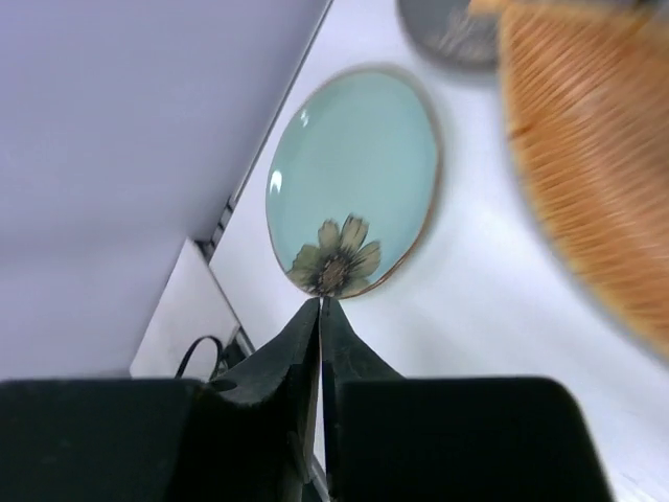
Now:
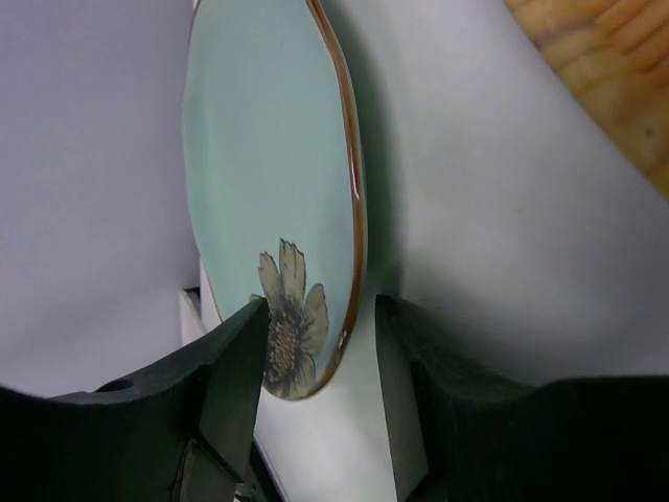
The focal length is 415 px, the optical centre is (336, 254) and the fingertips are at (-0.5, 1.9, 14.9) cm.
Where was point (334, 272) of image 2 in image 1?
[394, 237]
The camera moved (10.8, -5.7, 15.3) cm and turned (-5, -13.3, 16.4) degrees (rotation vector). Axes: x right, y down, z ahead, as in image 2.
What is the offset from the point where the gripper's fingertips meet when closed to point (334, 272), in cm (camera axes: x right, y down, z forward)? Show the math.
Same point in image 1: (394, 237)
Lens distortion: small
Corrected for the turn = (394, 237) rotated by (5, 13.3, -16.4) degrees = (484, 167)
Parallax in x = 484 − 334 = 150 px
Pixels from centre = 484 − 336 = 148 px
Depth = (focal length × move right − pixels from centre × move ahead) ÷ parallax = (415 × 10.8 − 148 × 15.3) ÷ 150 = (4482 − 2264.4) ÷ 150 = 2217.6 ÷ 150 = 14.8 cm
Right of the camera = (x − centre x) × depth ÷ focal length = (334 − 336) × 14.8 ÷ 415 = -0.1 cm
Down from the camera = (y − centre y) × depth ÷ focal length = (272 − 254) × 14.8 ÷ 415 = 0.6 cm
From the fingertips = (right, down, depth) − fingertips = (-0.1, 0.6, 14.8) − (-0.5, 1.9, 14.9) = (0.4, -1.3, -0.1) cm
If I closed now, would that point be between the fingertips? maybe
